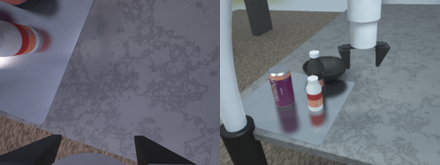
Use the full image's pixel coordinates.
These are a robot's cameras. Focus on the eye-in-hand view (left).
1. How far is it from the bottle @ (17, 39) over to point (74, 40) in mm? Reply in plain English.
It's about 94 millimeters.
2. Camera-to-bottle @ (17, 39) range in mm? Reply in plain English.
Approximately 223 millimeters.
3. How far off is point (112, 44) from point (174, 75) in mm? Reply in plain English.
Straight line: 123 millimeters.
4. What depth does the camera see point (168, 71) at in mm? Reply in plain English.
I'd estimate 313 millimeters.
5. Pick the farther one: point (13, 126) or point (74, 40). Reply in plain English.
Point (13, 126) is the more distant one.
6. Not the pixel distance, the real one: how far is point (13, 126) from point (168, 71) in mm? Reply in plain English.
1071 millimeters
